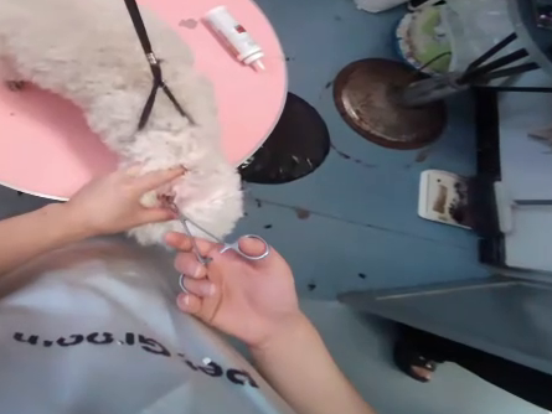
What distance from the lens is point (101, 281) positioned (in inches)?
14.59

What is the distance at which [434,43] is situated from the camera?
2066 millimetres

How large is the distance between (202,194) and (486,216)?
6.701 feet

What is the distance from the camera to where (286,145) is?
3.478ft

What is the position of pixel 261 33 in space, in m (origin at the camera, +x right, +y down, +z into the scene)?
(-0.006, -0.450, 0.736)

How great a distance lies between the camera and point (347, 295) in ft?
6.433

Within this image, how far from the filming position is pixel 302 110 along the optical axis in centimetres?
110.2

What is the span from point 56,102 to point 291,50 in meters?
1.552

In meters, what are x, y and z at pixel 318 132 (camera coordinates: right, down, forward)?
(0.119, -0.258, 1.108)

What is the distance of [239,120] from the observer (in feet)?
2.491

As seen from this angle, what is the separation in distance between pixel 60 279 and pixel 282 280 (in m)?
0.199

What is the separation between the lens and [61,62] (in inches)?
14.00

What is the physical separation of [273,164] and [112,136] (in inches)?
25.19

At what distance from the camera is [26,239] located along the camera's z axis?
1.129 ft

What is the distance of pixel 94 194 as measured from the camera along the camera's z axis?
0.385 metres

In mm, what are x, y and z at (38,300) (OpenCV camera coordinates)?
(-188, 107, 315)
